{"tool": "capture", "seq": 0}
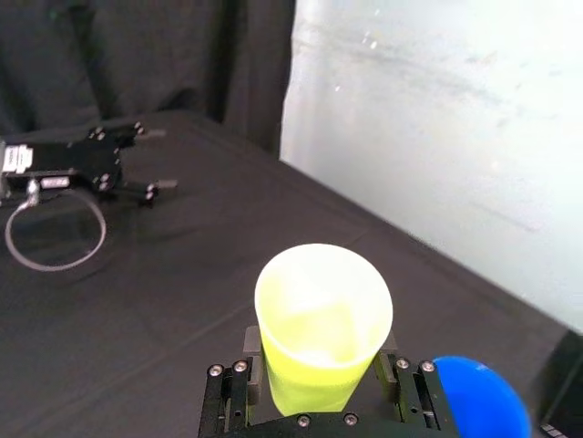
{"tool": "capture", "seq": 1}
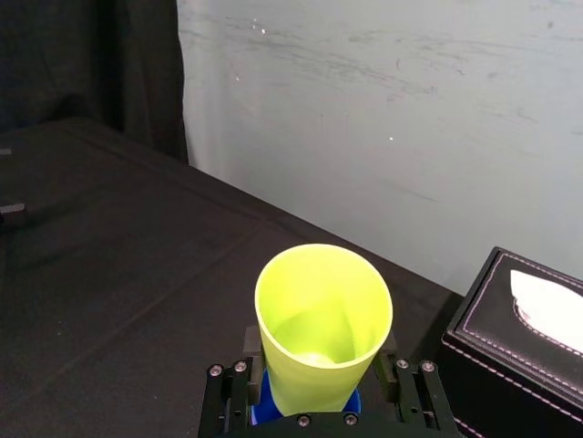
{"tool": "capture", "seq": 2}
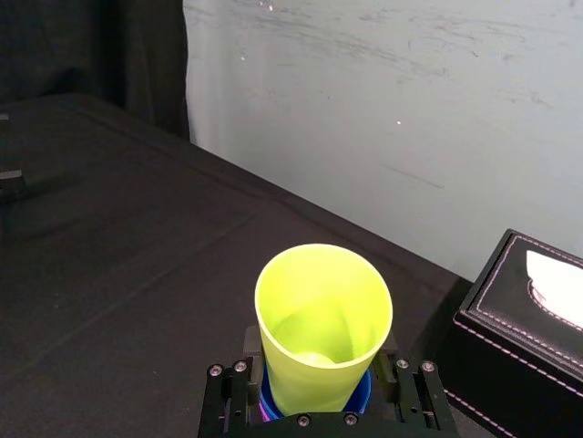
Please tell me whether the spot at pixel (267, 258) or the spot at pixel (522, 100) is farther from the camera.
the spot at pixel (522, 100)
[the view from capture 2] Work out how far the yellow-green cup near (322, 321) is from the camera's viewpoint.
186 millimetres
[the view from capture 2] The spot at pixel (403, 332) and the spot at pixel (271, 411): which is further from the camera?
the spot at pixel (403, 332)
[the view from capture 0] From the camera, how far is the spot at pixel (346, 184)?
931 millimetres
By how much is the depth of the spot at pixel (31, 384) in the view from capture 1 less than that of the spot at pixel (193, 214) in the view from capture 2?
154 millimetres
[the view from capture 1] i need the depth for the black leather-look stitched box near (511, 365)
230 millimetres
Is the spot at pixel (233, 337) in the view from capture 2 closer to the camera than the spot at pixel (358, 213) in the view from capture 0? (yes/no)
yes
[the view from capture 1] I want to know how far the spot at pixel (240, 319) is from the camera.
367 millimetres
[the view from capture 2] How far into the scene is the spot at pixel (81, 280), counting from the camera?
361 millimetres
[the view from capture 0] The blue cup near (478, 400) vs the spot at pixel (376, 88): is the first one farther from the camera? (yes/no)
no
